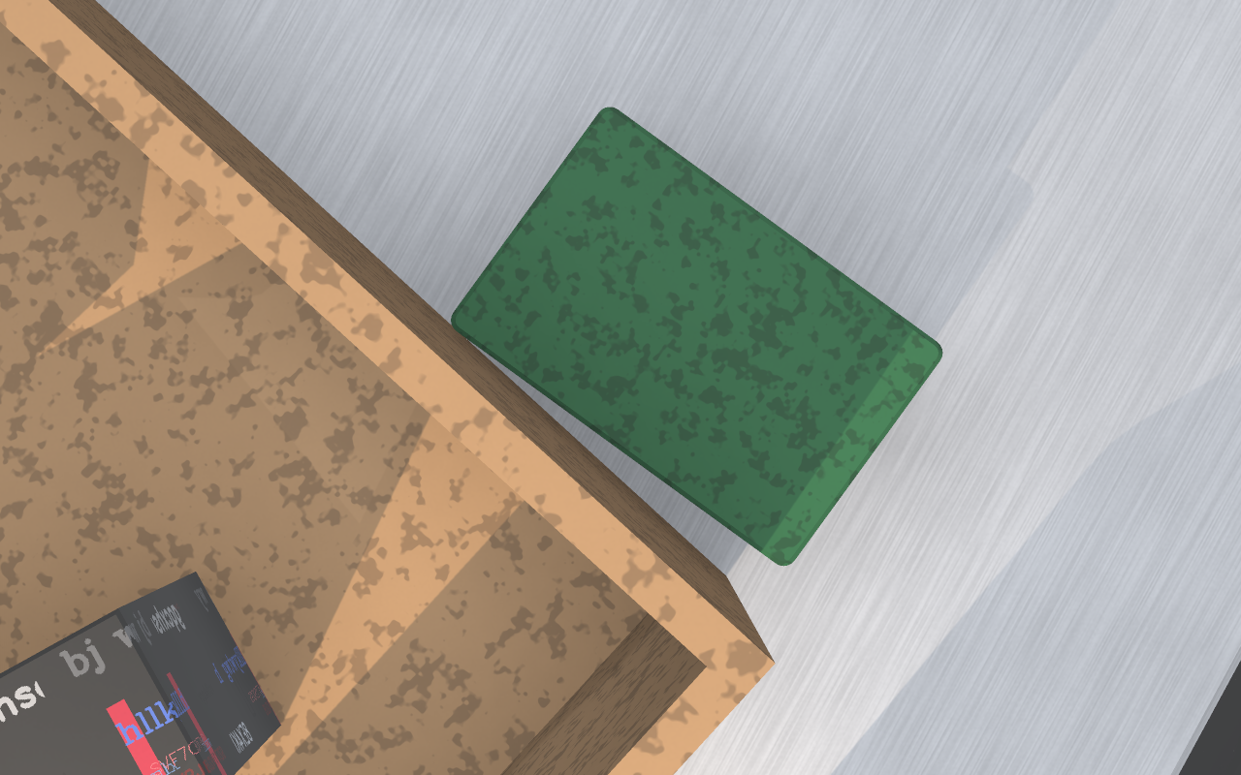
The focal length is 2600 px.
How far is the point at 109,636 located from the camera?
471 mm

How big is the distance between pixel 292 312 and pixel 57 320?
0.050 metres

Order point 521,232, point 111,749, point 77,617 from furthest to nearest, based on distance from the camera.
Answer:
point 77,617 → point 521,232 → point 111,749

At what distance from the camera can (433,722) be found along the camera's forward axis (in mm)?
561

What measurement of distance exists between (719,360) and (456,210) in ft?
0.245

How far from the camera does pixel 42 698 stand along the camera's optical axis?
1.545 feet

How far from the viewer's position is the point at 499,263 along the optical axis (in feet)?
1.723

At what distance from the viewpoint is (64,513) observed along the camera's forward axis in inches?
22.06

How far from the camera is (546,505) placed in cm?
39.3

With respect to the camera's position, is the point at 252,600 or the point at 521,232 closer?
the point at 521,232

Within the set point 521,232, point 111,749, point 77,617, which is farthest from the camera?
point 77,617

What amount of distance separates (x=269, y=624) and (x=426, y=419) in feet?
0.182

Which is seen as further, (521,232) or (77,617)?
(77,617)

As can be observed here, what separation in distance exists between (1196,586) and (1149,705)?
0.028 m

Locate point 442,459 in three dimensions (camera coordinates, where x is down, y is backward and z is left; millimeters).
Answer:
(16, -560, 38)

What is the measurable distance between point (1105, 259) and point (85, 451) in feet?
0.735

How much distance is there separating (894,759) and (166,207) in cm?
19.7

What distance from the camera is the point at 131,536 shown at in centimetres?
56.0

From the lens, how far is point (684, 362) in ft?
1.724

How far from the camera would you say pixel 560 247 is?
525 mm

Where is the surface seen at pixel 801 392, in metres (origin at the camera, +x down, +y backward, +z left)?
(0.001, -0.526, -0.037)

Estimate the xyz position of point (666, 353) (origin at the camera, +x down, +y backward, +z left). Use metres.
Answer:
(-0.007, -0.525, -0.009)
